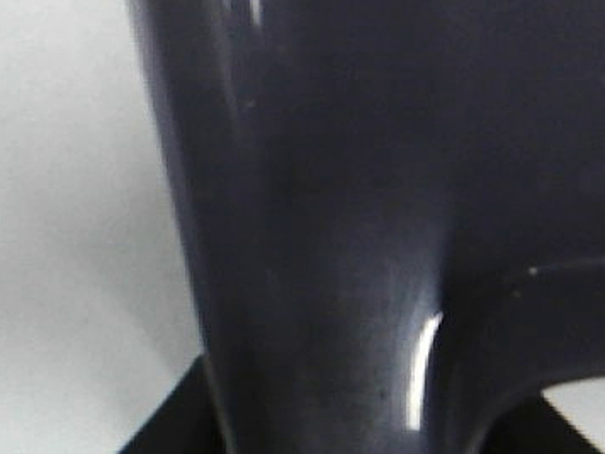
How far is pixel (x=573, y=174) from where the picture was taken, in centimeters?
11.6 centimeters

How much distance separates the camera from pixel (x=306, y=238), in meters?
0.118 meters

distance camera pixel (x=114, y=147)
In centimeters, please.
12.7 centimeters

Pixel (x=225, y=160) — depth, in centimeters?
11.7 centimeters

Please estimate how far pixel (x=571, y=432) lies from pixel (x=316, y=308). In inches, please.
1.6 inches

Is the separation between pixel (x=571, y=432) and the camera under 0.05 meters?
No

